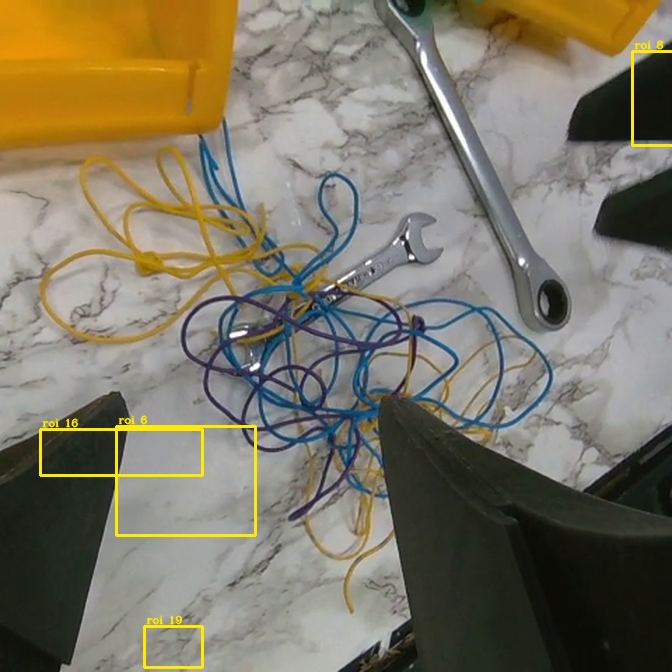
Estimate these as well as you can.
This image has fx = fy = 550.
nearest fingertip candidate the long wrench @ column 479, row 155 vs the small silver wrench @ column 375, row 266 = small silver wrench
